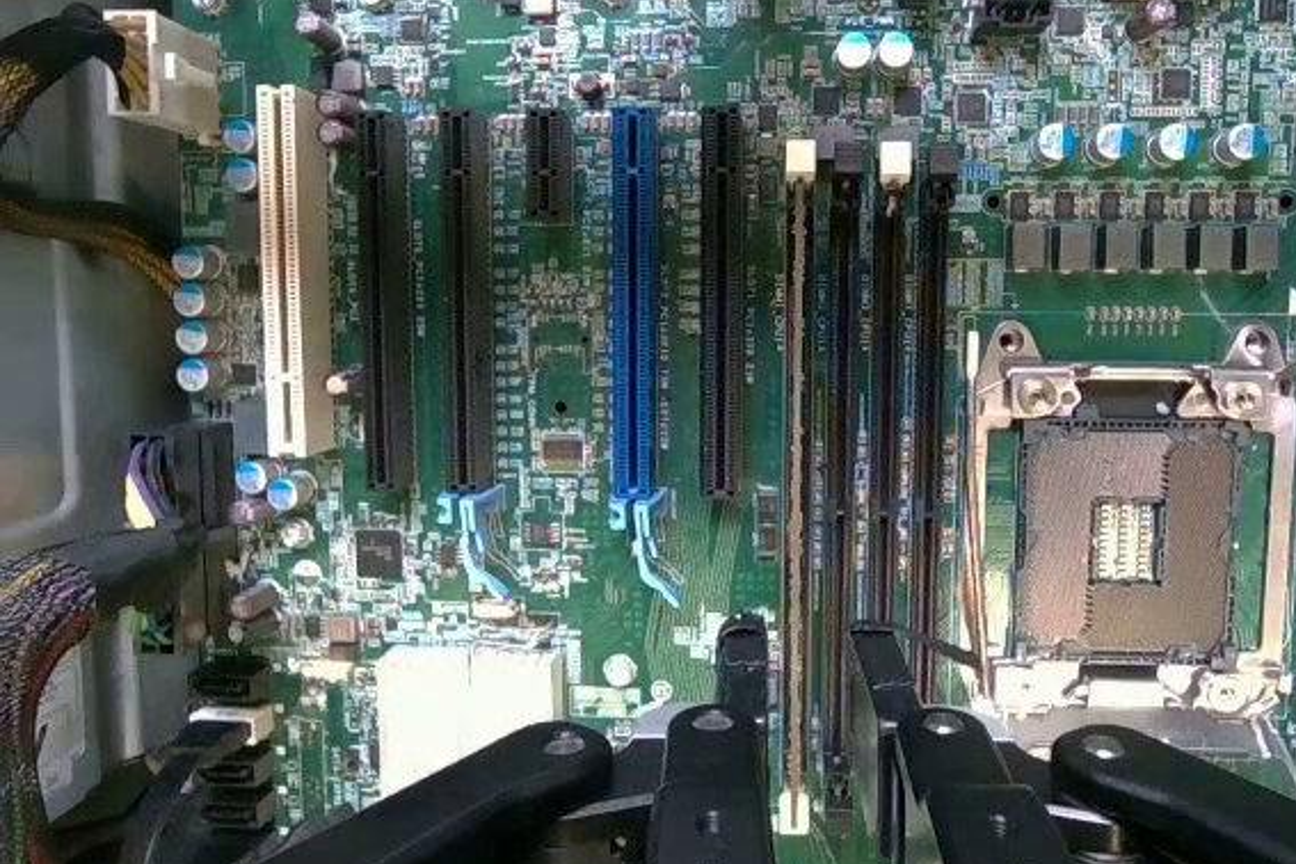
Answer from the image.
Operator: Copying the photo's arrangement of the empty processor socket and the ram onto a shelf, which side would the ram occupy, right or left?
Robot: Left.
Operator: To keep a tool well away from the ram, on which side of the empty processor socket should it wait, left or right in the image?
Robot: Right.
